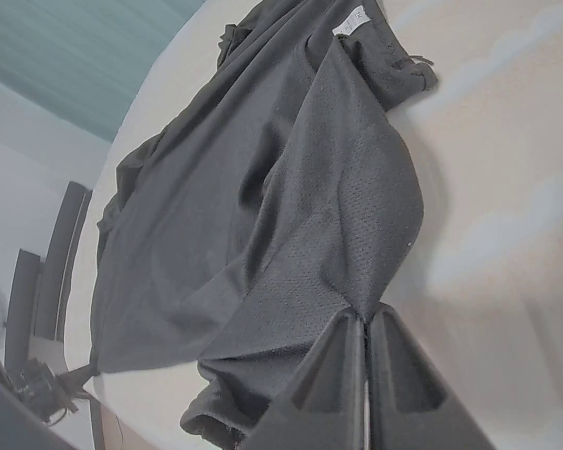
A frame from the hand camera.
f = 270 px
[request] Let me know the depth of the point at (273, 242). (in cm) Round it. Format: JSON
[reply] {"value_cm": 15}
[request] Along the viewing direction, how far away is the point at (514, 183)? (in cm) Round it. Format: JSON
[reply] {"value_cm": 7}
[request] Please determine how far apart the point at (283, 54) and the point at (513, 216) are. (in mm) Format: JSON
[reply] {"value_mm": 221}
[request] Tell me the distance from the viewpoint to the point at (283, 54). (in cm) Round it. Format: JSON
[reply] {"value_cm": 21}
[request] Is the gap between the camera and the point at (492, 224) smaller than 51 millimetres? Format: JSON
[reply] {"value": false}
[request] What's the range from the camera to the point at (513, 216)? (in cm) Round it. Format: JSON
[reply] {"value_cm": 7}
